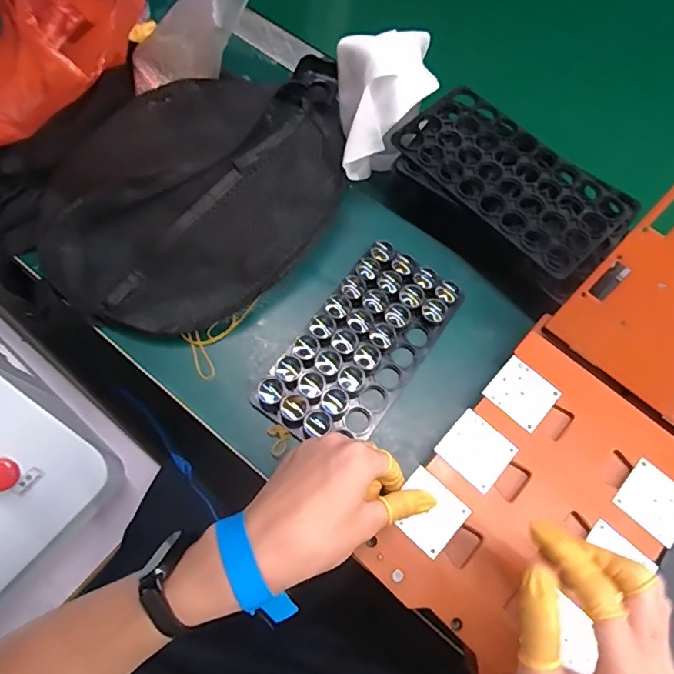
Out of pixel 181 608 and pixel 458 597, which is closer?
pixel 181 608

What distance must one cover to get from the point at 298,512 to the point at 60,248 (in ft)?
0.99

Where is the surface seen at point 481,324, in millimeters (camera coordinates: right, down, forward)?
(132, -12, 452)

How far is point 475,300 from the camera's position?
463 mm

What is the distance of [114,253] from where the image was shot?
0.43 metres

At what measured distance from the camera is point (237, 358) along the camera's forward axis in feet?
1.42

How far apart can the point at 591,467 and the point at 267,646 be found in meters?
0.37

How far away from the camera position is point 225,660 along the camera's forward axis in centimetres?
50.2

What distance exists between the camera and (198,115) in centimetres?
49.4

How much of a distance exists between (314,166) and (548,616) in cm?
38.8

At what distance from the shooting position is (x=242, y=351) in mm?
435

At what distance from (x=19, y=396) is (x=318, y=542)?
1.088 ft

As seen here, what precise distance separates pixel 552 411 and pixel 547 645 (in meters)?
0.18

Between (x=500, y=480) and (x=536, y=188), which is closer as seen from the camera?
(x=500, y=480)

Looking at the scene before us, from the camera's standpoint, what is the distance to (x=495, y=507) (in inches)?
14.28

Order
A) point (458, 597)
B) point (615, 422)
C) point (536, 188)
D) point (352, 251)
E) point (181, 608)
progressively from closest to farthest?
1. point (181, 608)
2. point (458, 597)
3. point (615, 422)
4. point (536, 188)
5. point (352, 251)

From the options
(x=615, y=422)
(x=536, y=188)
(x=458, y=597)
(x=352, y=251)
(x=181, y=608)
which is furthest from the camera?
(x=352, y=251)

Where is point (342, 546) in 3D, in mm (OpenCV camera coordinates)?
(3, 132, 311)

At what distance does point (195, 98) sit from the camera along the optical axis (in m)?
0.49

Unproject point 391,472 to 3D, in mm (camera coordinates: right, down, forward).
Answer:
(39, 96, 352)

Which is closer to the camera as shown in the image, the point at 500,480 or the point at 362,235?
the point at 500,480

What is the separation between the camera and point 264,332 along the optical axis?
44.4 centimetres

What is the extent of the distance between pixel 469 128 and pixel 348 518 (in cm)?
35.5
